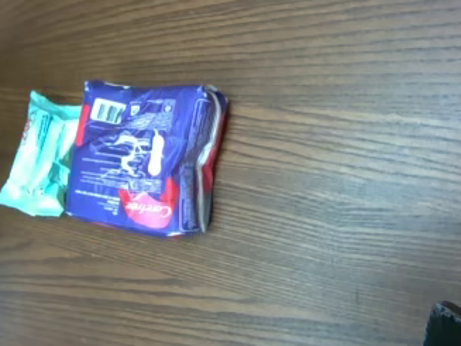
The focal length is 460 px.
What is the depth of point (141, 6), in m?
0.463
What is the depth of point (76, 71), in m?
0.490
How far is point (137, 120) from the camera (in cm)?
38.4
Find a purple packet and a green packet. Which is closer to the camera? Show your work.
Purple packet: at (150, 133), depth ≈ 37.6 cm
Green packet: at (33, 189), depth ≈ 45.5 cm
Comparison: 37.6 < 45.5
Closer: purple packet
